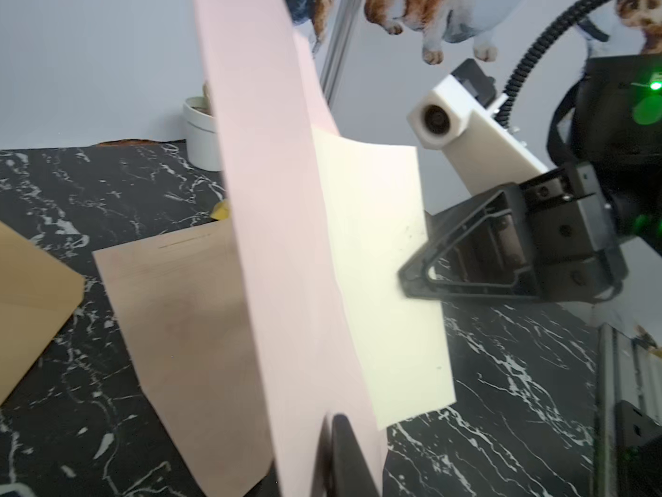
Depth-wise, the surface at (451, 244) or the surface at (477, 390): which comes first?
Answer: The surface at (451, 244)
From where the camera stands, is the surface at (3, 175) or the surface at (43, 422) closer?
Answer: The surface at (43, 422)
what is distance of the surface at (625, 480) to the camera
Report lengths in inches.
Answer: 12.2 inches
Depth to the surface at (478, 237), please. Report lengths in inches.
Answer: 7.2 inches
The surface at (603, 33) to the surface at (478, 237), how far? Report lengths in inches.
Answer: 20.7 inches
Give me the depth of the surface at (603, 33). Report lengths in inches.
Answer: 19.1 inches
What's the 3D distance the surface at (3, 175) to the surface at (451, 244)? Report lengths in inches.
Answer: 19.2 inches
